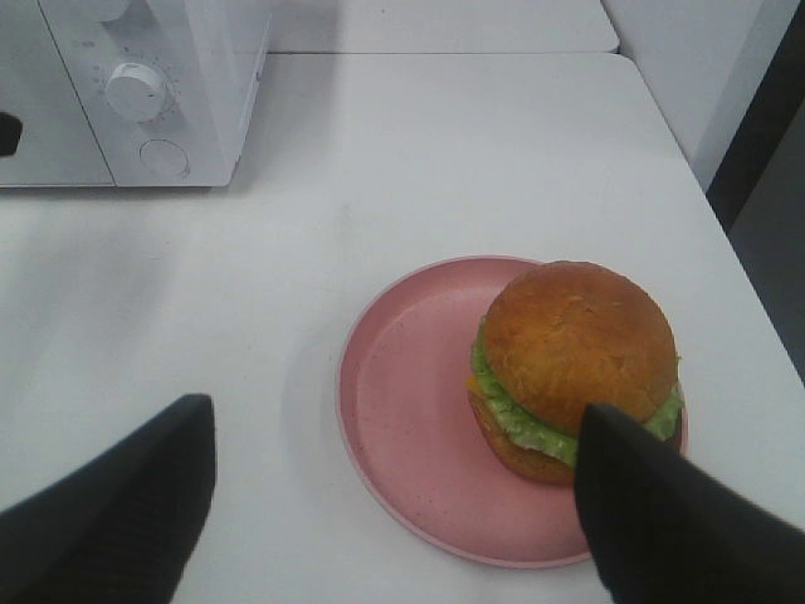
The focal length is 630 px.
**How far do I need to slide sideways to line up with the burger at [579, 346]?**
9.1 centimeters right

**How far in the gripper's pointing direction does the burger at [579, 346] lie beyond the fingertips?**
17.8 centimeters

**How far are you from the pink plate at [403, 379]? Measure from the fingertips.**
28.8 centimeters

